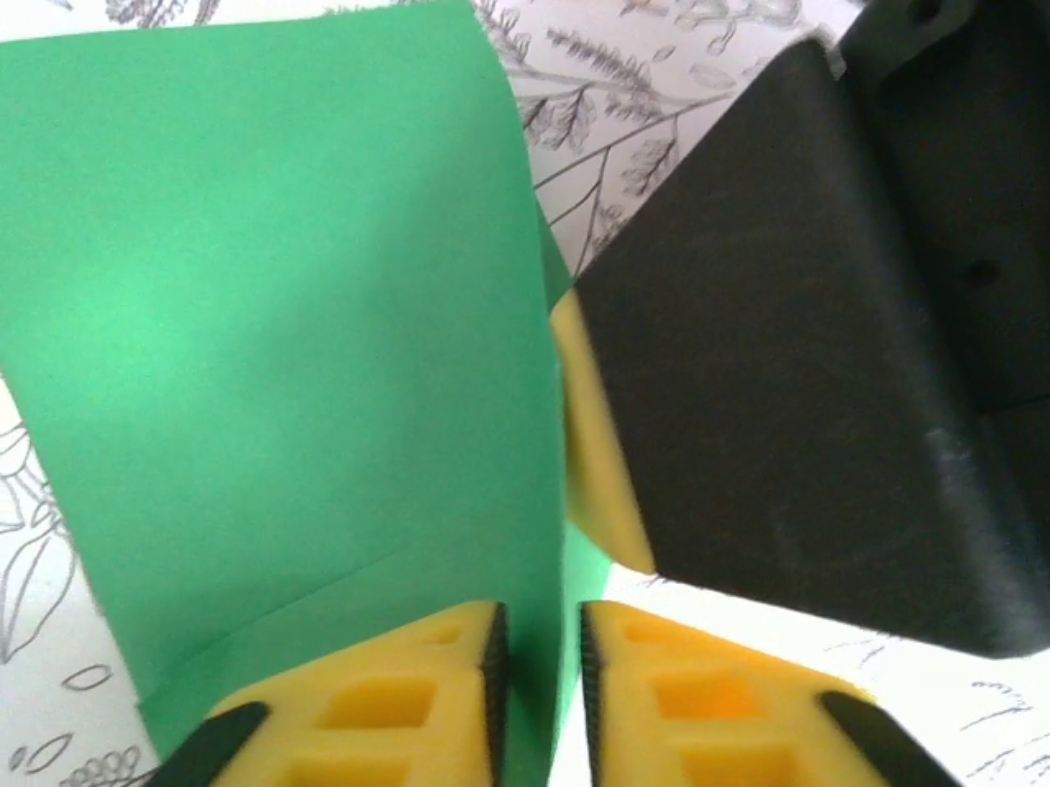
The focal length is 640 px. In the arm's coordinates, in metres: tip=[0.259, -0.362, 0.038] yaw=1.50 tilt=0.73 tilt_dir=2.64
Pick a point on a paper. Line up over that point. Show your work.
Paper: pixel (279, 297)
Spot straight below the gripper: (518, 618)
Gap right in the image: about -0.040 m
Gap up in the image: about 0.053 m
Image right, in the arm's axes = (cos(yaw), sin(yaw)) = (cos(1.50), sin(1.50)) = (0.071, 0.997)
Image up, in the arm's axes = (-sin(yaw), cos(yaw)) = (-0.997, 0.071)
Move = gap right * image right + gap up * image up = -0.040 * (0.071, 0.997) + 0.053 * (-0.997, 0.071) = (-0.056, -0.036) m
Target = tip + move = (0.259, -0.362) + (-0.056, -0.036) = (0.203, -0.398) m
Distance to move = sqrt((-0.056)^2 + (-0.036)^2) = 0.067 m
Lined up before the move (within 0.02 m)? 0.067 >= 0.02, so no
